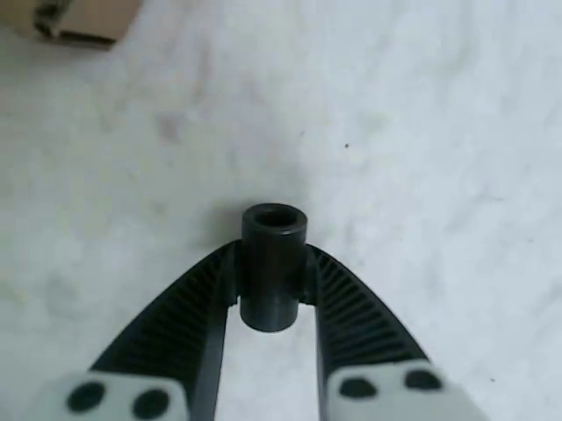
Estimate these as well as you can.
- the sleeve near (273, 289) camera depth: 11 centimeters
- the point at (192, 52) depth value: 11 centimeters
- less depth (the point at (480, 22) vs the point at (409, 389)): the point at (409, 389)
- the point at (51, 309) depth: 13 centimeters
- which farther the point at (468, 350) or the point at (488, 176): the point at (468, 350)
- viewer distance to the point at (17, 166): 12 centimeters
